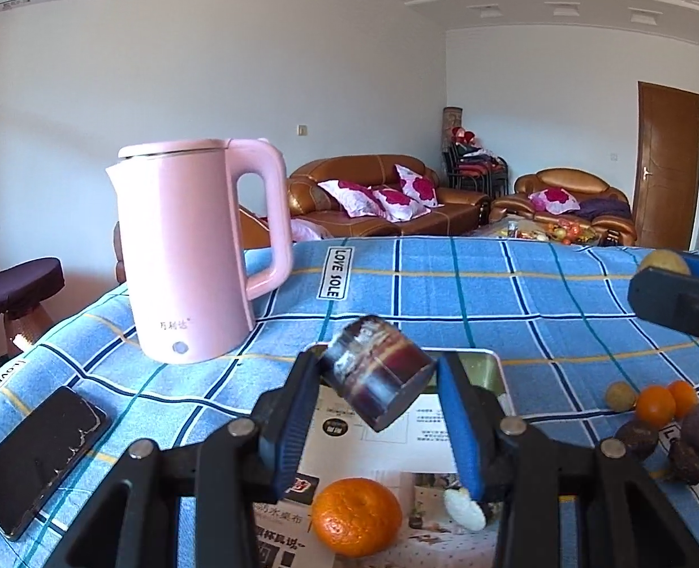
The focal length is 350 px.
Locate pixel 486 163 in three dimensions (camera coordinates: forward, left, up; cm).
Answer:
(358.8, -155.7, 138.4)

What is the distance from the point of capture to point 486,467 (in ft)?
0.22

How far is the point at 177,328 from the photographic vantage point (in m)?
0.31

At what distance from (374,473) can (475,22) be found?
197.51 inches

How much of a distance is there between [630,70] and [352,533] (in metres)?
4.78

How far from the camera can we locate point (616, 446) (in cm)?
5.8

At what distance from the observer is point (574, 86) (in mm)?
2999

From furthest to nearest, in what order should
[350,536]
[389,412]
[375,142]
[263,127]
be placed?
1. [375,142]
2. [263,127]
3. [350,536]
4. [389,412]

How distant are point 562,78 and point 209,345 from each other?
4606mm

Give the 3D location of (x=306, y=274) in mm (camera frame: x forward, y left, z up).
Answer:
(453, 57, 13)

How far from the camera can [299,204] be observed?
7.799 ft

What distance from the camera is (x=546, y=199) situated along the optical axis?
9.714 feet

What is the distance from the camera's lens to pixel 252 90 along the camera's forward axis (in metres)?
2.22

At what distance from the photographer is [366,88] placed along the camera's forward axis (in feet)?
10.00

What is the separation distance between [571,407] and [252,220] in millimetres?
1119

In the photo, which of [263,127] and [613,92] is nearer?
[263,127]

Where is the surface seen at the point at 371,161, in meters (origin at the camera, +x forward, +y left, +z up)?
(3.019, -0.193, 1.117)

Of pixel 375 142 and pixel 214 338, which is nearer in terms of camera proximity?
pixel 214 338

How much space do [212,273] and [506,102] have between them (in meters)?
4.55

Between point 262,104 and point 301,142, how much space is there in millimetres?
498

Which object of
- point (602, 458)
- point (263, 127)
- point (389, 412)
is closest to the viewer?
point (602, 458)

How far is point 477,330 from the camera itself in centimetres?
35.5

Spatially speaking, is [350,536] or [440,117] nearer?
[350,536]
